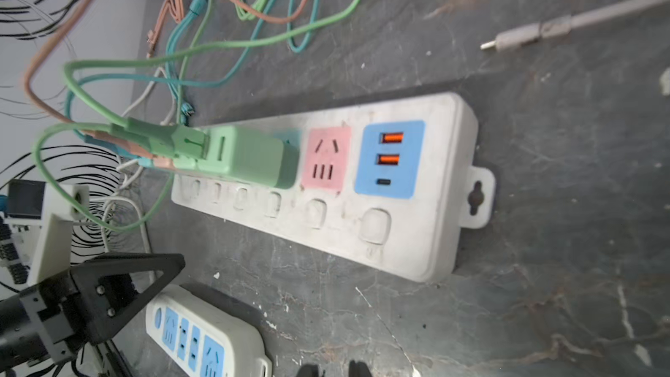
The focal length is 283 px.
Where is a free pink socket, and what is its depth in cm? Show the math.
Location: (327, 159)
Edges: (321, 188), (331, 127)
Apparent size = sqrt((331 - 321)^2 + (188 - 127)^2) = 62 px
Real size: about 3.4 cm
Distance = focal length * real size / apparent size = 283 * 3.4 / 62 = 15.5 cm
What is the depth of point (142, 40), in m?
0.604
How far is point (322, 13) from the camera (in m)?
0.225
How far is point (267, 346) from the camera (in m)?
0.225
